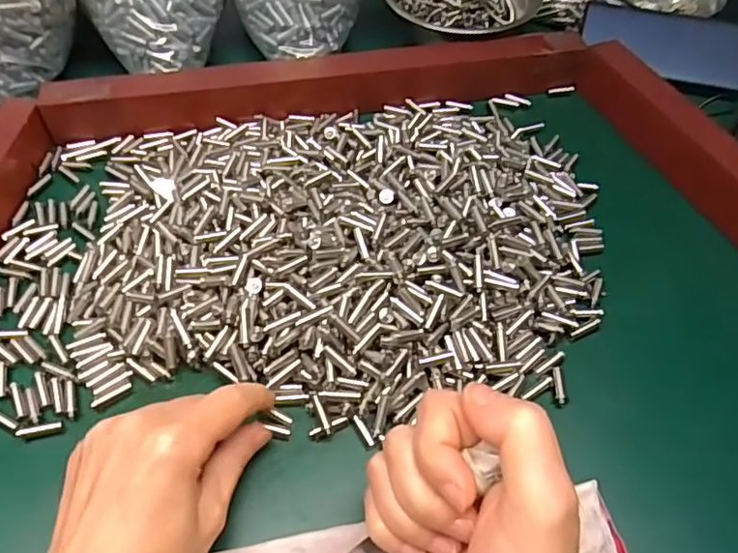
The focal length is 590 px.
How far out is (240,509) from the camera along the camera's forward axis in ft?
0.900

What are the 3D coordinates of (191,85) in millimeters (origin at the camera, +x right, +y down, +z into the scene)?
(-128, -138, 414)

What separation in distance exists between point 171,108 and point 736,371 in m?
0.428

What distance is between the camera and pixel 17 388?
0.300m

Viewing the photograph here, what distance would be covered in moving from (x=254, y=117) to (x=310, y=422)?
9.24 inches

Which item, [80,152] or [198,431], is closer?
[198,431]

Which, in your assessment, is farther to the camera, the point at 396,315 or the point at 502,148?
the point at 502,148

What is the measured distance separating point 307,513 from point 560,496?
13.4 cm

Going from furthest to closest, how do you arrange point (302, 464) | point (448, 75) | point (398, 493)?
point (448, 75) > point (302, 464) > point (398, 493)

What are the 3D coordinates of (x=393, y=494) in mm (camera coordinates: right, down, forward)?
(9, 81, 223)

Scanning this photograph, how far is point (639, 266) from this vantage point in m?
0.460

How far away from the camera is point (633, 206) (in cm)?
45.3

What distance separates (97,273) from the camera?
0.338 metres

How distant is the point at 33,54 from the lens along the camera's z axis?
16.35 inches

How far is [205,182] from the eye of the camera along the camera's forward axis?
0.373 metres

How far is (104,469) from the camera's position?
0.740ft

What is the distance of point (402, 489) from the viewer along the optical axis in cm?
21.8

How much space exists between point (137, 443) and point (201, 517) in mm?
41

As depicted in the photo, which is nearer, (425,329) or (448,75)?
(425,329)

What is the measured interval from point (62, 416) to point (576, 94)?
0.423m

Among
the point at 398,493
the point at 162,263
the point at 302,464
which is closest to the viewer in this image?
the point at 398,493

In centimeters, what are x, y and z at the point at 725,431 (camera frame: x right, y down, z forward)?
(24.8, 10.7, 42.5)

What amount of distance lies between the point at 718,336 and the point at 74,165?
45.8 centimetres
